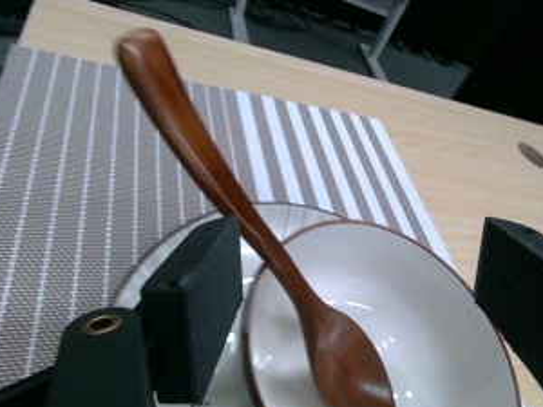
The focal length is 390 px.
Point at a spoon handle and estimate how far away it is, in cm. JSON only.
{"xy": [145, 62], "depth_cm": 10.9}
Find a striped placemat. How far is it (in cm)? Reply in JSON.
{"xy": [78, 190], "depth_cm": 21.9}
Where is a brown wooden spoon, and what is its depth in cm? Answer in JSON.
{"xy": [348, 371], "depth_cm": 15.8}
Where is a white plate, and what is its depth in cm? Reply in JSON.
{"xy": [377, 275], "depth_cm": 19.2}
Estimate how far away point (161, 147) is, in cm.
26.4
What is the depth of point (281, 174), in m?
0.295
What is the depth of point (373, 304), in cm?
19.6
